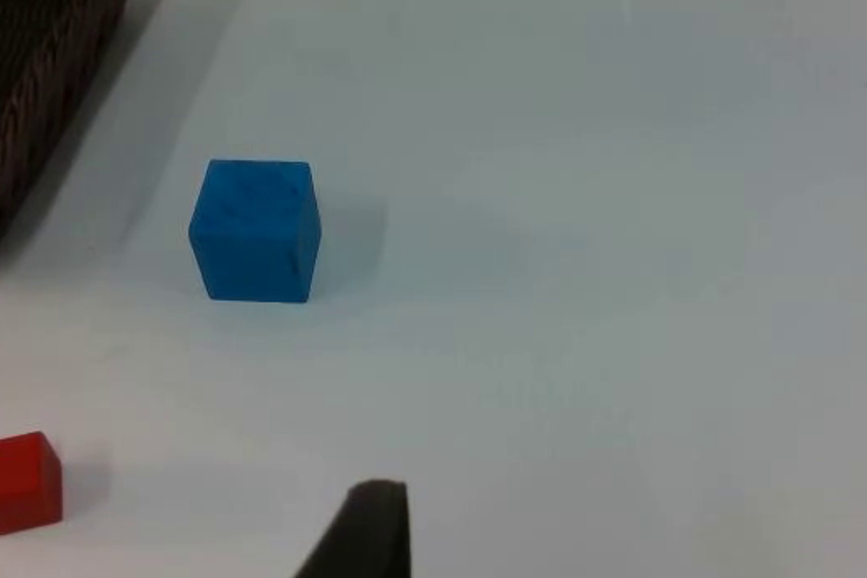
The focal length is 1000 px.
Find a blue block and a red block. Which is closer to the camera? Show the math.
Blue block: at (258, 230), depth: about 46.4 cm
Red block: at (14, 481), depth: about 40.5 cm
Depths: 40.5 < 46.4
Answer: red block
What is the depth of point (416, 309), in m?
0.494
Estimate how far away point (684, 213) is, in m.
0.535
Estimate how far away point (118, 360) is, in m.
0.477
